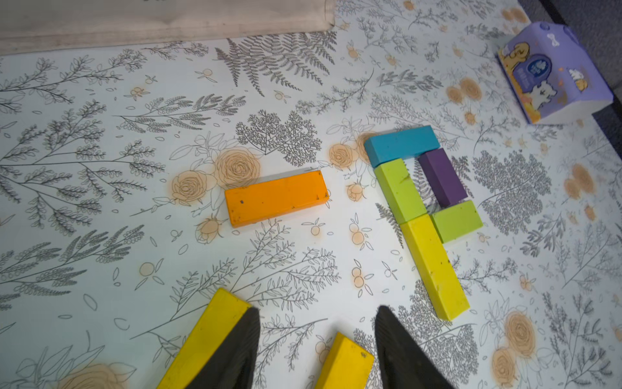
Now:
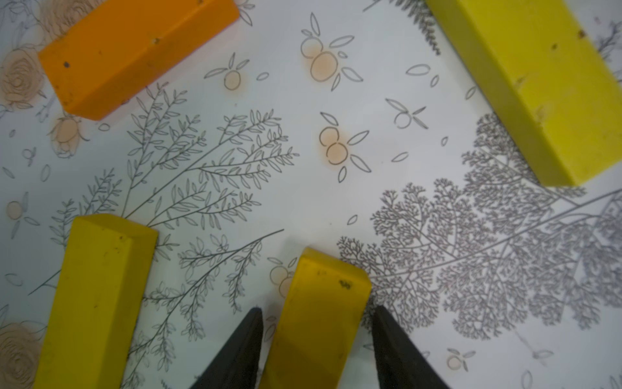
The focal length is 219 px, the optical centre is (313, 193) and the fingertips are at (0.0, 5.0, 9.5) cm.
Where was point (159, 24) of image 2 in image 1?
[297, 201]
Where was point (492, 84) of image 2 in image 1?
[421, 267]
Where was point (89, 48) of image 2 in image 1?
[256, 198]
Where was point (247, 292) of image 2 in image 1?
[300, 357]
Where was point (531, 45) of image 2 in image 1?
[434, 260]
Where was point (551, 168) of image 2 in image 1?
[440, 310]
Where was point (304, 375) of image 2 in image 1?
out of view
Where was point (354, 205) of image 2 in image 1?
[364, 311]
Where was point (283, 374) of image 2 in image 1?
out of view
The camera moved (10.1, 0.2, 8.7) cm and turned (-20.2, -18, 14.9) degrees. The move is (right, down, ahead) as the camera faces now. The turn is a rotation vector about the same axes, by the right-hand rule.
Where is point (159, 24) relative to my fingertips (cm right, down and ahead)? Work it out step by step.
Same point in image 1: (297, 201)
Lens distortion: small
Without the rotation = (297, 201) rotated by (20.2, 18, -14.9) degrees = (360, 115)
Shift in x = 360 − 159 = 201 px
Pixels from centre = 360 − 313 = 47 px
Depth = (focal length × move right − pixels from centre × move ahead) / shift = (219 × 10.1 − 47 × 8.7) / 201 = (2211.9 − 408.9) / 201 = 1803 / 201 = 9.0 cm
Right of the camera ≈ -6.3 cm
Down from the camera ≈ -6.5 cm
From the fingertips = (right, down, depth) − fingertips = (-6.3, -6.5, 9.0) − (0.0, 5.0, 9.5) = (-6.3, -11.5, -0.5) cm
Would the fingertips close on that exact spot? no
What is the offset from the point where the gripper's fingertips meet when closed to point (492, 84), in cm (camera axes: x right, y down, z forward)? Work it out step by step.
Same point in image 1: (421, 267)
Lens distortion: small, but non-square pixels can throw off triangulation
Depth by eye ≈ 8.5 cm
Right of the camera ≈ 7.0 cm
Down from the camera ≈ -4.0 cm
From the fingertips = (right, down, depth) − fingertips = (7.0, -4.0, 8.5) − (0.0, 5.0, 9.5) = (7.0, -9.0, -1.0) cm
Would the fingertips close on that exact spot? no
